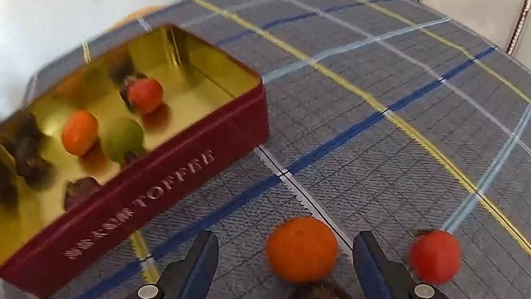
Input: If you pull the green fruit at pixel <123, 137> toward the centre of the photo, on which side of it are you, right or left?
A) left
B) right
Output: B) right
Input: Suppose the green fruit at pixel <123, 137> gets flicked horizontally so it leaves the picture as soon as possible. Does it go left or right?
A) right
B) left
Output: B) left
